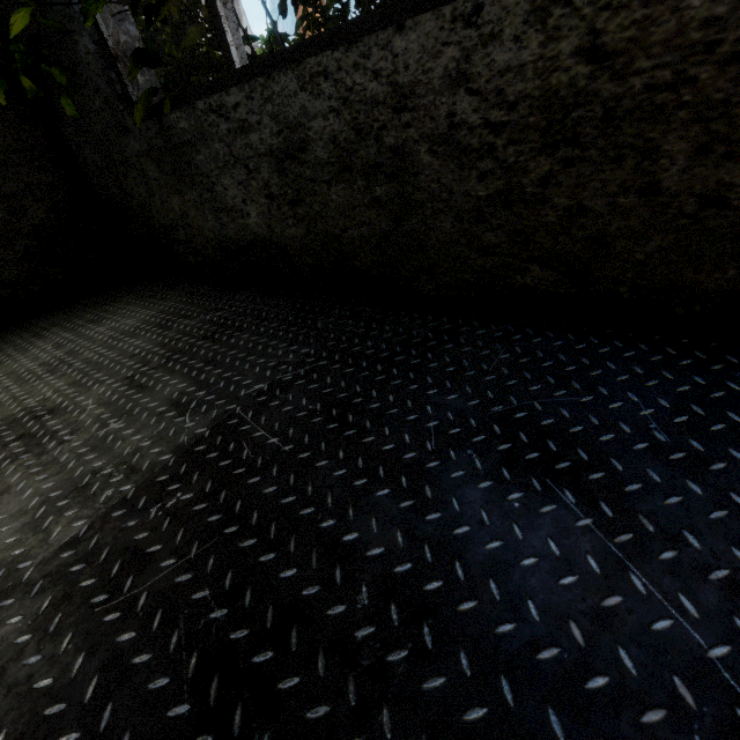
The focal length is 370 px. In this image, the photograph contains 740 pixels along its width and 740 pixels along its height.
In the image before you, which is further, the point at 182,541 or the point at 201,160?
the point at 201,160

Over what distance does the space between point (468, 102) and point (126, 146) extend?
214cm

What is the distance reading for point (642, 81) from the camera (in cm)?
86

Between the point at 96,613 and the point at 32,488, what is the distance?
0.59 metres

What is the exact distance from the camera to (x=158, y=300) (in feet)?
7.94

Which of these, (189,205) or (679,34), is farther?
(189,205)

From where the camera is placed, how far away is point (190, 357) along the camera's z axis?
163cm

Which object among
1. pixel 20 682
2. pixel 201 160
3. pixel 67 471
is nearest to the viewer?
pixel 20 682

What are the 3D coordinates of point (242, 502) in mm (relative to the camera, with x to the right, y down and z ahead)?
(-316, 328, 916)

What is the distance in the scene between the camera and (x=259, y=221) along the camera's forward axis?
1.89 m

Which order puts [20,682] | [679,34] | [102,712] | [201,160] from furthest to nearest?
[201,160]
[679,34]
[20,682]
[102,712]

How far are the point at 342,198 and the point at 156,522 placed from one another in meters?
1.31

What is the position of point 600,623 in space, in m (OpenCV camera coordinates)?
(0.36, 0.40, 0.58)

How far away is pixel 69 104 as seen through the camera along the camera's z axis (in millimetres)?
2205

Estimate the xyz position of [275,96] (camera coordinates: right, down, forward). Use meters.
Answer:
(-0.37, -1.06, 1.43)

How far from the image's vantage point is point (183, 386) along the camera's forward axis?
1.44 m

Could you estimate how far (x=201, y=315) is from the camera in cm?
204

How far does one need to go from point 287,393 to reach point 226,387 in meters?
0.27

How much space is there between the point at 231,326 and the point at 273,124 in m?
0.90

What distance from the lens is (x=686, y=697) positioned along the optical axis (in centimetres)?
50

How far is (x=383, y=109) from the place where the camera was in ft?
4.03

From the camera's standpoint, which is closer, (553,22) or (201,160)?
(553,22)

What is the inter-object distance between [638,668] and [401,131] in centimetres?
144
